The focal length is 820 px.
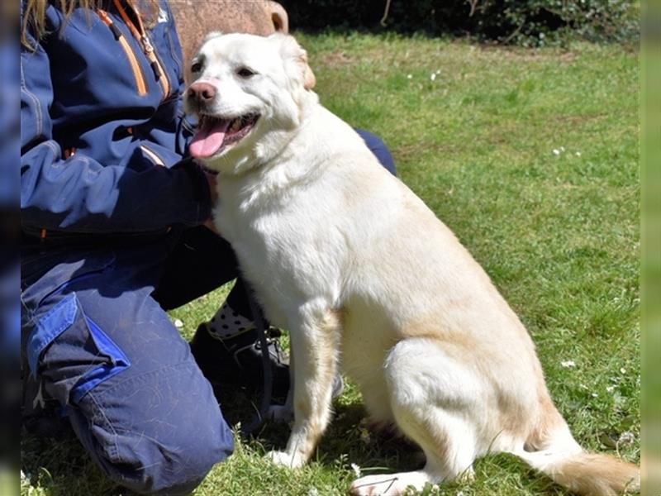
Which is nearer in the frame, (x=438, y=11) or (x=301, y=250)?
(x=301, y=250)

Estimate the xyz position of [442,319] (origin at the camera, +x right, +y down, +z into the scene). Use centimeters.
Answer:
(33, 21, 244)

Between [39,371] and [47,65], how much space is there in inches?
35.2

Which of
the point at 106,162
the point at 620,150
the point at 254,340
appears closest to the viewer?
the point at 106,162

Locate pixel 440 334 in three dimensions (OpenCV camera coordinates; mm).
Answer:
(327, 256, 2428)

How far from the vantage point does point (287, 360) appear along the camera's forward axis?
3.33m

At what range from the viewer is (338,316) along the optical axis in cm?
254

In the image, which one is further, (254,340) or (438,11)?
(438,11)

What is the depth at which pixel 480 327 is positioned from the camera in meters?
2.44

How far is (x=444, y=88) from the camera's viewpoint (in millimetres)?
8016

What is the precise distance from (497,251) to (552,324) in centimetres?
85

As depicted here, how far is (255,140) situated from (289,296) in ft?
1.62

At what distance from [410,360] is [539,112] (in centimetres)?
527

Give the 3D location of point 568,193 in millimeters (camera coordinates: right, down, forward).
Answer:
(1488, -339, 5133)

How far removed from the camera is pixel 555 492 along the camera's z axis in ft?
7.77

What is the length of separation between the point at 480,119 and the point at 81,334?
17.1ft

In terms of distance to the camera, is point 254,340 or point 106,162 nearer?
point 106,162

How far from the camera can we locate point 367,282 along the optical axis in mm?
2502

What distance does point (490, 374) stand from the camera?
2395mm

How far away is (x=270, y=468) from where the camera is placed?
2.56 metres

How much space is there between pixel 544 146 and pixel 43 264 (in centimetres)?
451

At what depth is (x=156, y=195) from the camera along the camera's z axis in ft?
8.05

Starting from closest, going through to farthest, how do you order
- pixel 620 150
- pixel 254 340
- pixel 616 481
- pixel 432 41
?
pixel 616 481 → pixel 254 340 → pixel 620 150 → pixel 432 41
